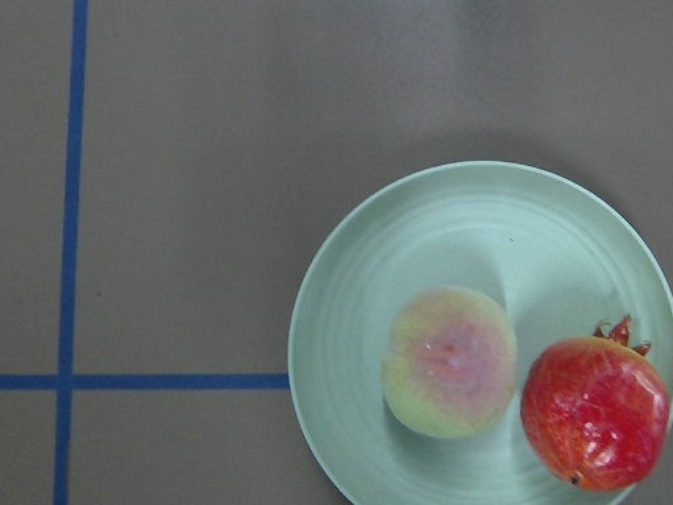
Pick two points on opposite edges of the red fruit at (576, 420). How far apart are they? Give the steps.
Actual size ≈ 7.4 cm
Opposite edges: (529, 440), (664, 384)
Size in pixels = √((664 - 529)² + (440 - 384)²) = 146 px
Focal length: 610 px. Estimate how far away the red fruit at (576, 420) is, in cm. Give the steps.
Depth = focal length · actual size / size in pixels = 610 · 7.4 / 146 = 30.9 cm
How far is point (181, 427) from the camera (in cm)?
39.1
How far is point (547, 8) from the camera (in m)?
0.40
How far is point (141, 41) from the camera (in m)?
0.41
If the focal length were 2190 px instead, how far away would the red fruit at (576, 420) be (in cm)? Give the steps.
Depth = focal length · actual size / size in pixels = 2190 · 7.4 / 146 = 111.0 cm
